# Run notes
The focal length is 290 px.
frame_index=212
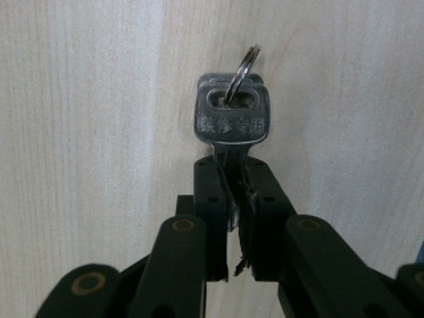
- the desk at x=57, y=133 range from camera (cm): 10.8
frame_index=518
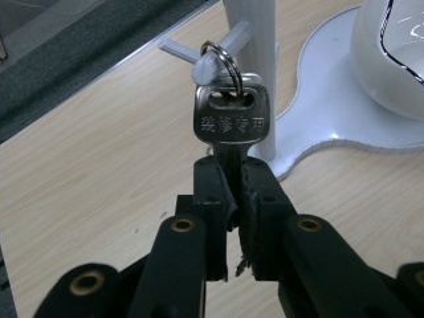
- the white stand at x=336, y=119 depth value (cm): 27.9
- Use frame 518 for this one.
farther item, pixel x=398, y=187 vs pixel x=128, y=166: pixel x=128, y=166
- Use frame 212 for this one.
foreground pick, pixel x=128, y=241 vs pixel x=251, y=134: pixel x=251, y=134
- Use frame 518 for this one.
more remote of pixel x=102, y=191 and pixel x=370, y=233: pixel x=102, y=191
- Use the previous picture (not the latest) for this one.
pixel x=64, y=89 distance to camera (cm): 10.3
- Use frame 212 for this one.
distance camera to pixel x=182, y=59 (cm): 9.9
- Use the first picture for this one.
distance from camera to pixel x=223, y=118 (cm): 8.2
